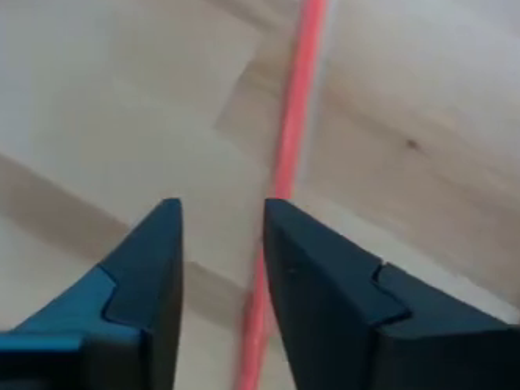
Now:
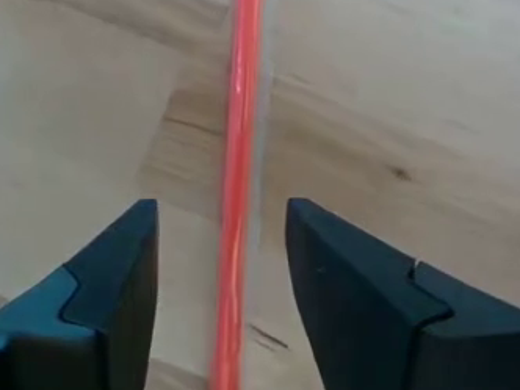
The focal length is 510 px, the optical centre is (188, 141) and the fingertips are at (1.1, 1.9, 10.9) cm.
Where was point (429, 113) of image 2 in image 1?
[438, 102]
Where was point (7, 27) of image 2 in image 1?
out of view
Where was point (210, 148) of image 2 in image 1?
[273, 107]
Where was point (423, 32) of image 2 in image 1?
[438, 40]
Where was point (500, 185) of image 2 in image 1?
[484, 165]
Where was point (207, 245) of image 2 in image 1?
[259, 191]
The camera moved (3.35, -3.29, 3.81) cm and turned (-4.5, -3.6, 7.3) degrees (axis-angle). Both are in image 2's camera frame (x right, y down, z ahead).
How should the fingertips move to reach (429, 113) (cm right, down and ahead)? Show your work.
Match in image 1: (438, 102)
Lens distortion: small
Corrected for the turn = (438, 102) rotated by (4.5, 3.6, -7.3) degrees = (472, 24)
Shift in y = 24 - 113 = -89 px
Pixels from centre = 24 - 141 = -117 px
Depth = (focal length * move down - pixels from centre * move ahead) / shift = (510 * (-3.29) - (-117) * 3.81) / (-89) = (-1677.9 - (-445.77)) / (-89) = -1232.13 / (-89) = 13.8 cm
Right of the camera = (x - centre x) * depth / focal length = (429 - 188) * 13.8 / 510 = 6.5 cm
Down from the camera = (y - centre y) * depth / focal length = (113 - 141) * 13.8 / 510 = -0.8 cm
From the fingertips = (right, down, depth) - fingertips = (6.5, -0.8, 13.8) - (1.1, 1.9, 10.9) = (5.4, -2.7, 2.9) cm
Between the fingers? no
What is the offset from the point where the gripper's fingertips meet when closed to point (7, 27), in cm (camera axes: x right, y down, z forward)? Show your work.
Match in image 1: out of view, so can't triangulate
Depth by eye ~ 14.1 cm
Right of the camera = (x - centre x) * depth / focal length = (7 - 188) * 14.1 / 510 = -5.0 cm
Down from the camera = (y - centre y) * depth / focal length = (27 - 141) * 14.1 / 510 = -3.2 cm
From the fingertips = (right, down, depth) - fingertips = (-5.0, -3.2, 14.1) - (1.1, 1.9, 10.9) = (-6.1, -5.1, 3.2) cm
Between the fingers? no
